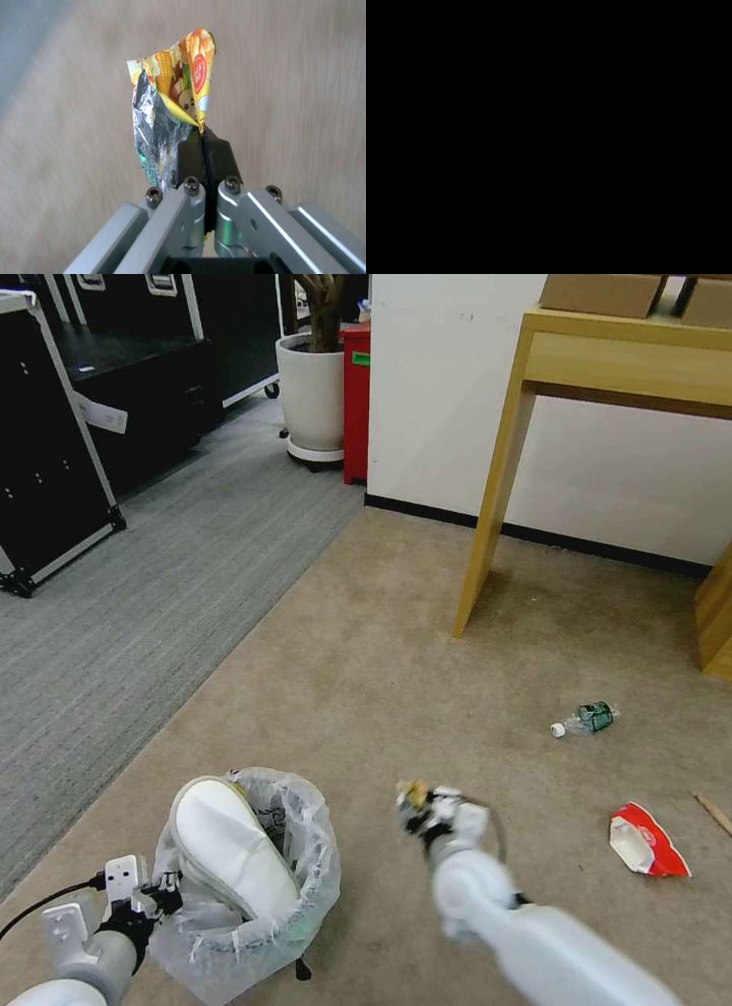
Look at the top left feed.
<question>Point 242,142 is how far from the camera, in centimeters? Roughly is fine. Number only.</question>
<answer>30</answer>
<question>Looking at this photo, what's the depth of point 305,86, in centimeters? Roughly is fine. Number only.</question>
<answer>31</answer>
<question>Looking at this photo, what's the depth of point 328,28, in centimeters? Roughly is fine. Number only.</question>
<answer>33</answer>
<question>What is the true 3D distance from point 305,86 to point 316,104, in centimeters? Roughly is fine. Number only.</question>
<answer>3</answer>
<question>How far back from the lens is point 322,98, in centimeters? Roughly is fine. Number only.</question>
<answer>29</answer>
